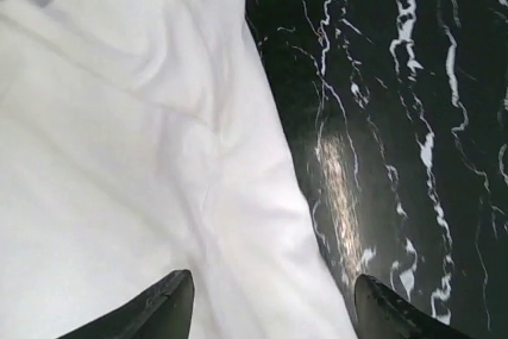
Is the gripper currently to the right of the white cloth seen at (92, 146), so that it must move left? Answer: yes
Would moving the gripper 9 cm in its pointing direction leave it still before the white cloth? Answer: yes
